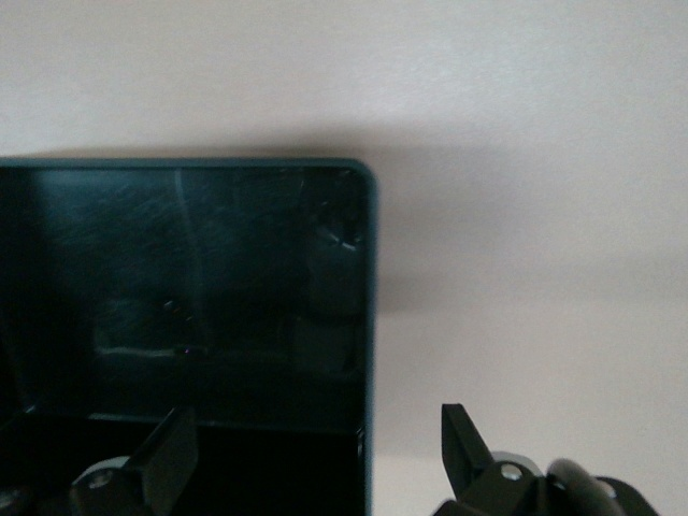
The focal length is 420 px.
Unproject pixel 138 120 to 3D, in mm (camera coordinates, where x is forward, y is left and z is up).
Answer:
(286, 144, 96)

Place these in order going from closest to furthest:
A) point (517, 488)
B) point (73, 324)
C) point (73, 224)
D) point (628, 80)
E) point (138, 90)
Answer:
point (517, 488), point (628, 80), point (138, 90), point (73, 224), point (73, 324)

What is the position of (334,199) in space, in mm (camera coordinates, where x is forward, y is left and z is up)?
(285, 8, 41)

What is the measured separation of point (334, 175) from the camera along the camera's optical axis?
28.1 cm

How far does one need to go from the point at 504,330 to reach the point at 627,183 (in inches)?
5.01

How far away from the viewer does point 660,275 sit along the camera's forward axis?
0.928 ft

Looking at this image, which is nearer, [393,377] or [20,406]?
[393,377]

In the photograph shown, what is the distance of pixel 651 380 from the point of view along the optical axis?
308 mm

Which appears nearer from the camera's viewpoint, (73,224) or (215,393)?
(73,224)

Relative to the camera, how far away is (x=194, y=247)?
0.308 metres

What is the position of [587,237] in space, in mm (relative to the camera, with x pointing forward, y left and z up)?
(280, -163, 15)

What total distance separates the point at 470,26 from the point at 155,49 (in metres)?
0.201

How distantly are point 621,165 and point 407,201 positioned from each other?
0.450ft

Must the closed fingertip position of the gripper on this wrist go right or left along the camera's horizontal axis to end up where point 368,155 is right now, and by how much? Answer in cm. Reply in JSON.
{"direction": "right", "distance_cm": 2.5}

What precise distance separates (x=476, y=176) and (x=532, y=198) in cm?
4.0

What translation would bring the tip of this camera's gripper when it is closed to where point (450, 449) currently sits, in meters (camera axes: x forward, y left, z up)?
(-0.029, -0.045, -0.002)

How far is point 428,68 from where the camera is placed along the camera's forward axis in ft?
0.843

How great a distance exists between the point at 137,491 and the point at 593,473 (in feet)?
1.199

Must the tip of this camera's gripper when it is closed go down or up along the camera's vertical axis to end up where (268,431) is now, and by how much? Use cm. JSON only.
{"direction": "down", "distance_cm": 8.3}

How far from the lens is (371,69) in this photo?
0.855 feet

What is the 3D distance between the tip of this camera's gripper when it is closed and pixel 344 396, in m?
0.177

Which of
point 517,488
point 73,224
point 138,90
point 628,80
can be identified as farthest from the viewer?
point 73,224

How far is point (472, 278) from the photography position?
29.8 cm

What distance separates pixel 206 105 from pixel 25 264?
0.198 m

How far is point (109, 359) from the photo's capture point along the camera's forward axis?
34.7 centimetres

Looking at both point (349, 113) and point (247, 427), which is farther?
point (247, 427)

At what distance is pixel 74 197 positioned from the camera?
12.01 inches
